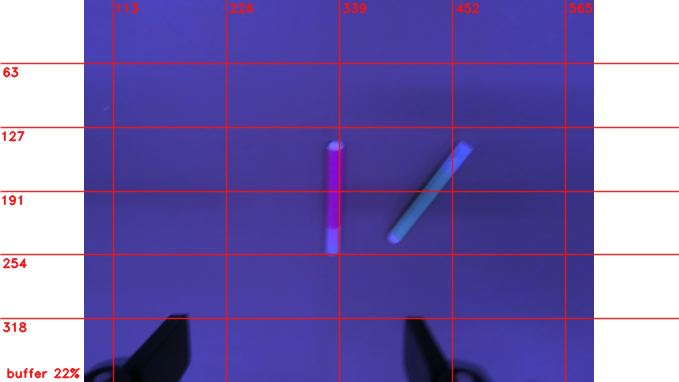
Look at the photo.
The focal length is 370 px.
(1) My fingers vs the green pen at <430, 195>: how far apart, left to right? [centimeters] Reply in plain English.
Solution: It comes to 12.4 centimeters to the right.
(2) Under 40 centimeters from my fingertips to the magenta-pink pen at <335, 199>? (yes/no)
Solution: yes
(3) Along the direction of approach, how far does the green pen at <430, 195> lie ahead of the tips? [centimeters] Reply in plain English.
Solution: The green pen at <430, 195> is 22.9 centimeters ahead.
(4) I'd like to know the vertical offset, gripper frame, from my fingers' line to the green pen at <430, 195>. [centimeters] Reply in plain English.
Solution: A correction of 3.0 centimeters up.
